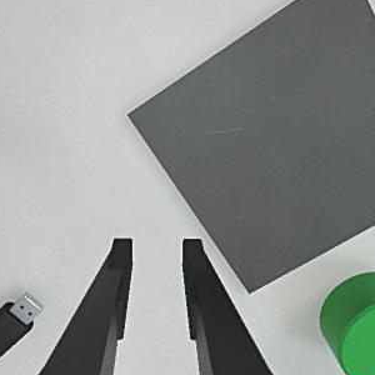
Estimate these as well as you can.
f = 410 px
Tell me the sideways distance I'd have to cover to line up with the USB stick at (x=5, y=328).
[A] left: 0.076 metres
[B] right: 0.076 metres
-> [A] left: 0.076 metres
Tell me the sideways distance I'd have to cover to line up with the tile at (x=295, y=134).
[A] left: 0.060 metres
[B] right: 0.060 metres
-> [B] right: 0.060 metres
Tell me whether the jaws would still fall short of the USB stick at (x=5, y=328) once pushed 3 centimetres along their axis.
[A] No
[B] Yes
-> [B] Yes
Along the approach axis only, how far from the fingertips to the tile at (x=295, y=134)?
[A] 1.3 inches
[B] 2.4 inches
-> [B] 2.4 inches
